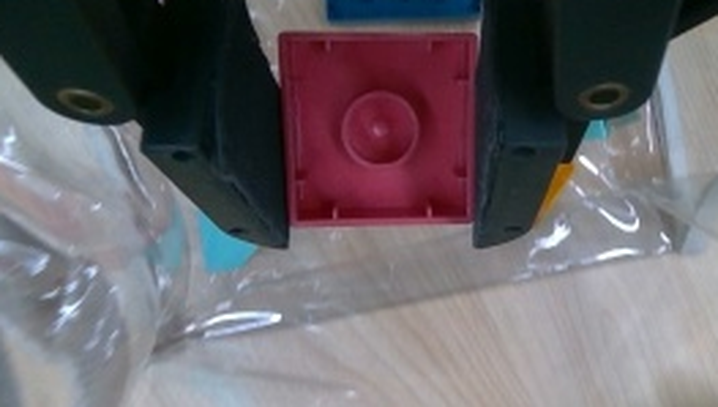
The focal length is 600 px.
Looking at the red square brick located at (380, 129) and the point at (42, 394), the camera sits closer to the red square brick located at (380, 129).
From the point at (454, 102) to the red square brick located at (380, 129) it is 0.012 m.
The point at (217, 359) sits 0.273 m from the camera.
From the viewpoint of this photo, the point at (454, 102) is 0.093 m away.
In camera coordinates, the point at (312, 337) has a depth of 0.269 m.
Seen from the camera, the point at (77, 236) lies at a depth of 0.275 m.
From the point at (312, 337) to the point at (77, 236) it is 0.111 m.
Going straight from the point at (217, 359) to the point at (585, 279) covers 0.170 m.
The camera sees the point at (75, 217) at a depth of 0.274 m.
